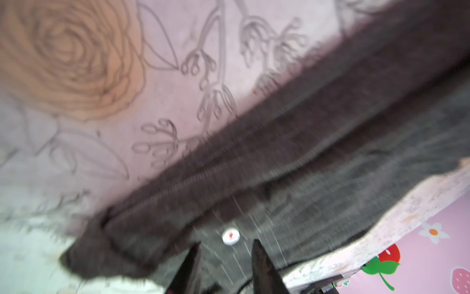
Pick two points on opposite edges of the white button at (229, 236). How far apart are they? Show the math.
Actual size ≈ 1.1 cm
Edge pixels: (222, 239), (239, 233)
Size in the image = √((239 - 222)² + (239 - 233)²) = 18 px
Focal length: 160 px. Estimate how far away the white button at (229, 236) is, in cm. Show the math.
Distance from the camera = focal length · actual size / size in the image = 160 · 1.1 / 18 = 9.8 cm
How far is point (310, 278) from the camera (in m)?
0.367
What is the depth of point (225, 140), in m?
0.069
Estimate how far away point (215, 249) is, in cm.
10.0
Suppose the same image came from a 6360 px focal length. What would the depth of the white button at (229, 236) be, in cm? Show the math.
Distance from the camera = focal length · actual size / size in the image = 6360 · 1.1 / 18 = 388.7 cm
